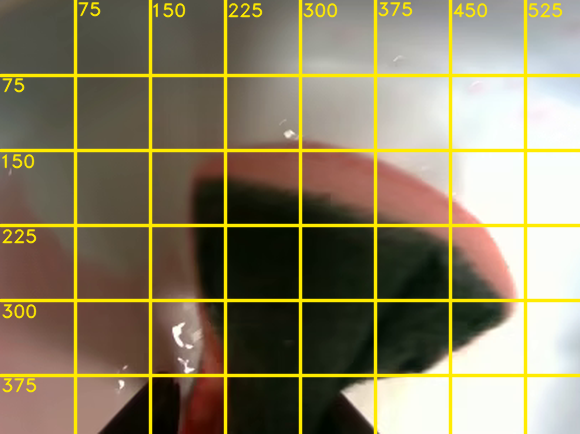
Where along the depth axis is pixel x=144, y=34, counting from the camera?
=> about 7.5 centimeters
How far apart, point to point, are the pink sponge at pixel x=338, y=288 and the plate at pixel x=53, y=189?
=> about 5.7 centimeters
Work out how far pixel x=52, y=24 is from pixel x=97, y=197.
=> about 2.9 centimeters
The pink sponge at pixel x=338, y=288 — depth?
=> about 9.2 centimeters
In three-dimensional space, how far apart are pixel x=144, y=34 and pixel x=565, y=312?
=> about 10.3 centimeters
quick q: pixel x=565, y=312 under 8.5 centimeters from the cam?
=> no
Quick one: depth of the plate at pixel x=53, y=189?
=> about 8.1 centimeters
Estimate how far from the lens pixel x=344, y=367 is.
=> about 9.4 centimeters
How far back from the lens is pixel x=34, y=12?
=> about 7.0 centimeters
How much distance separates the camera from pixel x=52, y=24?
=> about 7.1 centimeters
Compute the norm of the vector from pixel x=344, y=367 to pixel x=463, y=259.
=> about 3.3 centimeters
